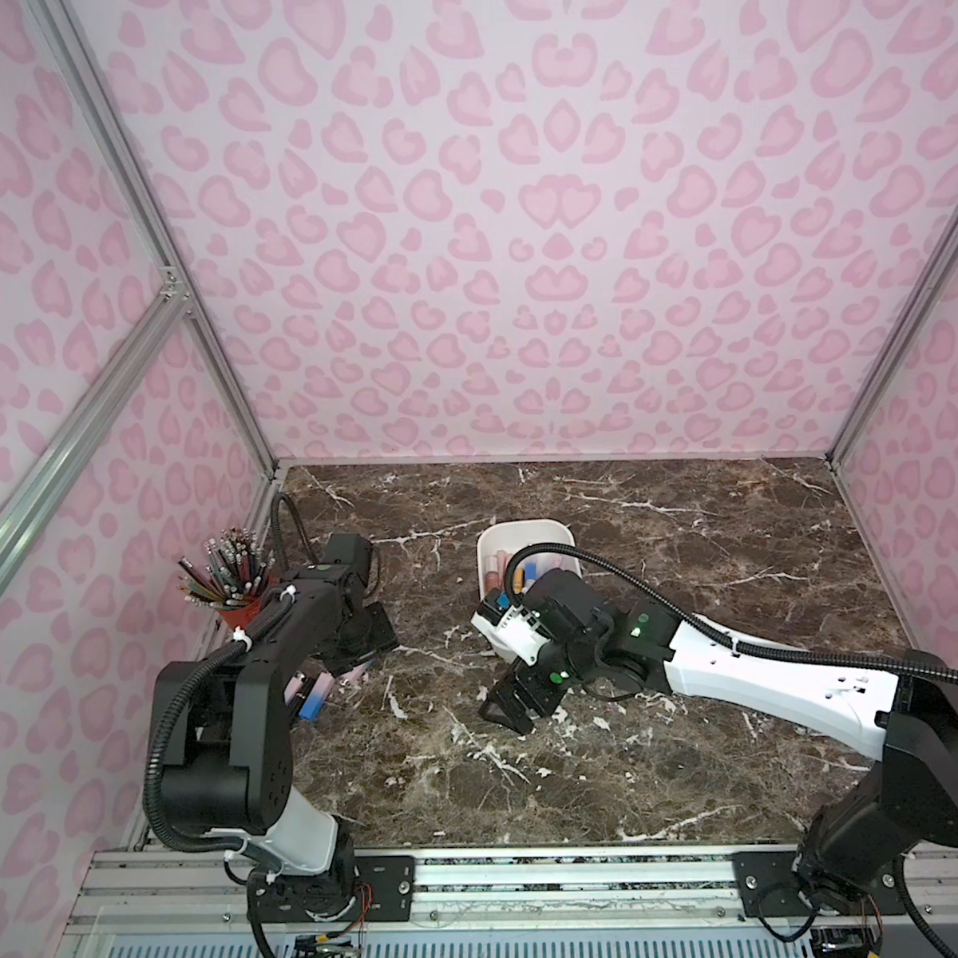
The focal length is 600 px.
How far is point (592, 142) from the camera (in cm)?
83.8
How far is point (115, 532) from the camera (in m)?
0.841
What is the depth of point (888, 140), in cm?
83.0
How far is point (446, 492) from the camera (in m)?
1.191
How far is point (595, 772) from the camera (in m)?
0.844
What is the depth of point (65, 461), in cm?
69.5
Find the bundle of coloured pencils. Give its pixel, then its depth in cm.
(233, 559), 86.9 cm
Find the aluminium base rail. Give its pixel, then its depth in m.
(469, 901), 0.748 m
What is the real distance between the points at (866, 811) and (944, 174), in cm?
87.3
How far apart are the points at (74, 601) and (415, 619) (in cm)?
46.8
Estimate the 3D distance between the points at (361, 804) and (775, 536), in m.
0.834
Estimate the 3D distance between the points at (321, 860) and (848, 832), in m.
0.534
